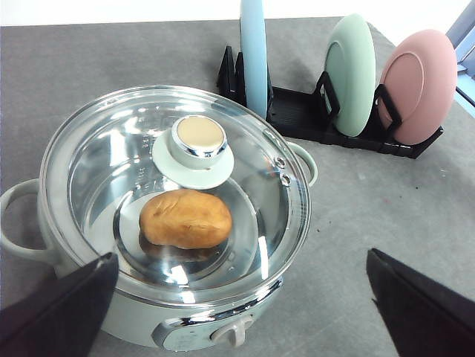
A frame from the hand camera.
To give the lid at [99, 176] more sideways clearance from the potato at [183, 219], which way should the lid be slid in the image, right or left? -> Left
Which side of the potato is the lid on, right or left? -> Left
